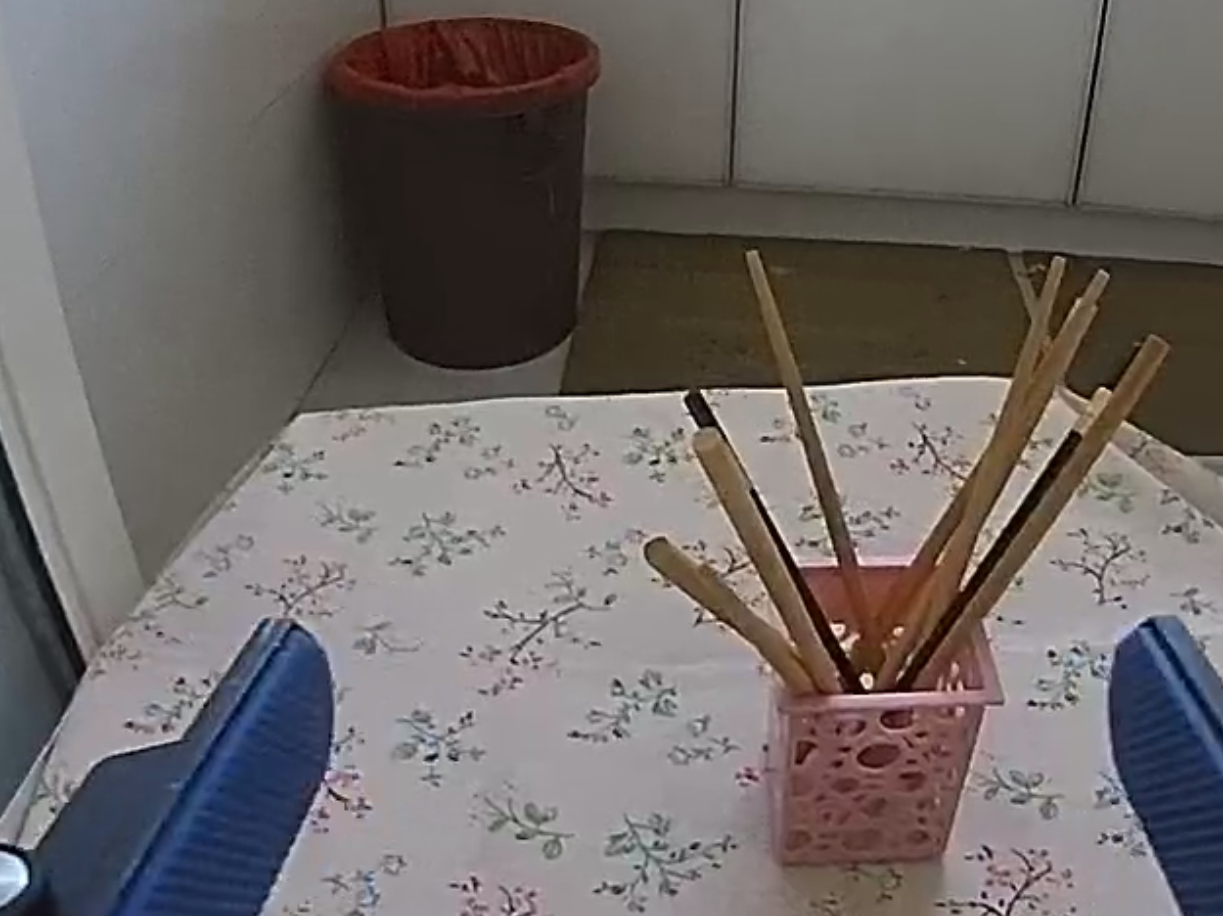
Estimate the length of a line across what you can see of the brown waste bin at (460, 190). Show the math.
Real span ≈ 37.4 cm
Edge pixels: (460, 18), (460, 370)
Span in pixels = 370 - 18 = 352 px
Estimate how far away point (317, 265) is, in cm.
117.0
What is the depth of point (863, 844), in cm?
43.6
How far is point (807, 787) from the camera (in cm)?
41.4
